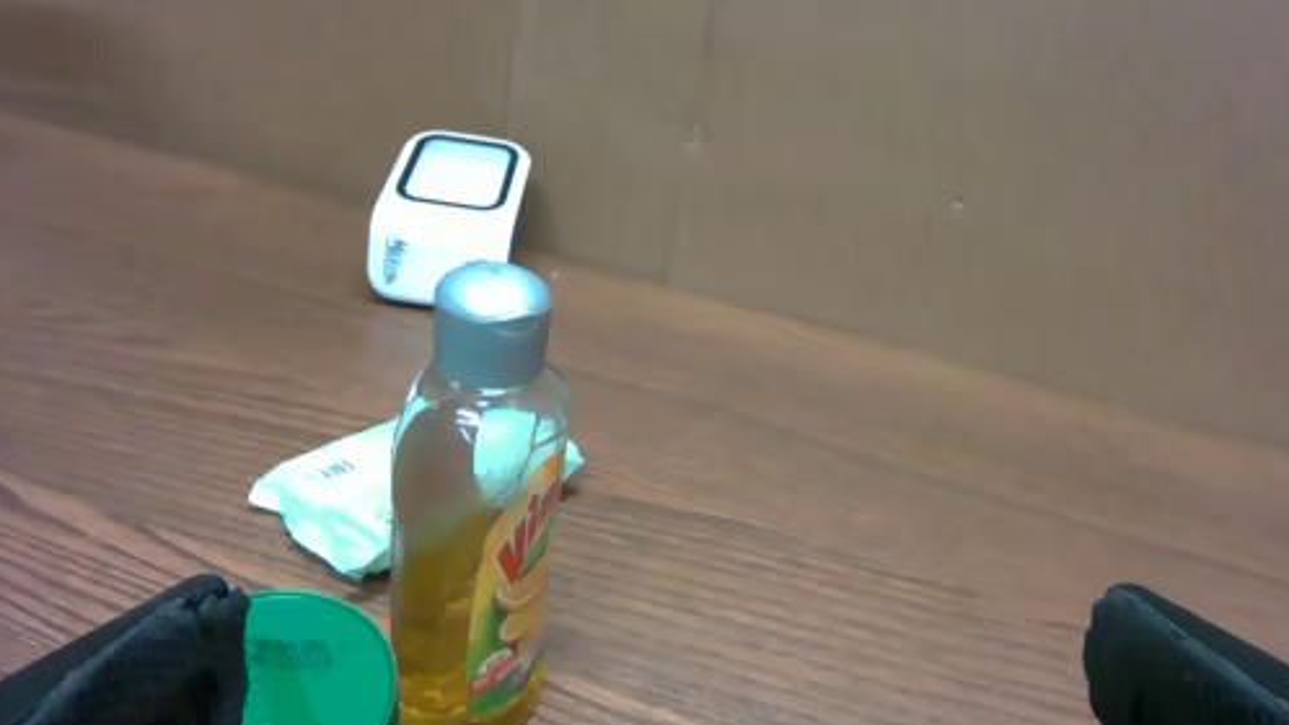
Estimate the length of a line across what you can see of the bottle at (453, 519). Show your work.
Real size: about 4.6 cm
Endpoints: (392, 519), (555, 519)
Size in the image = 555 - 392 = 163 px
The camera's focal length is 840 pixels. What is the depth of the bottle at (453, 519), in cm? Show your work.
Depth = focal length * real size / size in the image = 840 * 4.6 / 163 = 23.7 cm
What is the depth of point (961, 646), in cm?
35.8
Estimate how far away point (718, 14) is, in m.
0.58
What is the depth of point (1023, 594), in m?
0.39
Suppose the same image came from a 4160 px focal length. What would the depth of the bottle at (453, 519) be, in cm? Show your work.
Depth = focal length * real size / size in the image = 4160 * 4.6 / 163 = 117.4 cm
